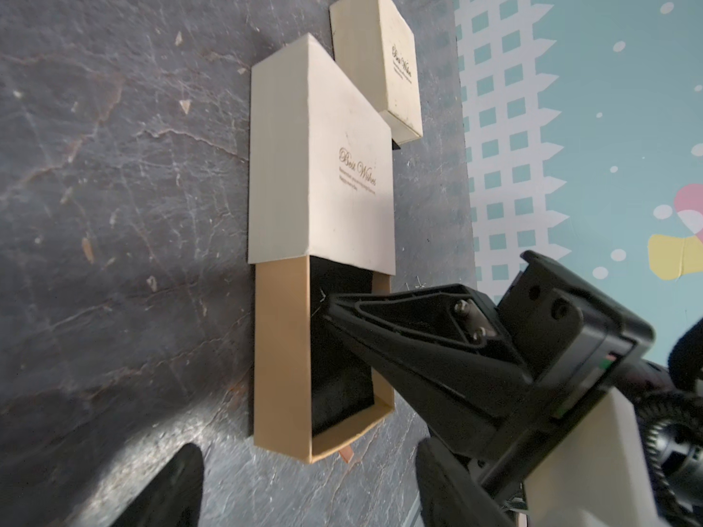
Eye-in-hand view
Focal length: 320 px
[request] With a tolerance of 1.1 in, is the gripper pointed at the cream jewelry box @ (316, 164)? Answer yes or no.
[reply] no
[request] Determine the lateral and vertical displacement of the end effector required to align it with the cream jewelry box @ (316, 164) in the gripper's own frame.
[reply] right by 0.2 in, up by 2.6 in
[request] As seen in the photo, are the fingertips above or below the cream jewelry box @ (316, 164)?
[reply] below
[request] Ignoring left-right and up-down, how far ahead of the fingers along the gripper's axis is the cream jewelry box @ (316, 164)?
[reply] about 3.2 in
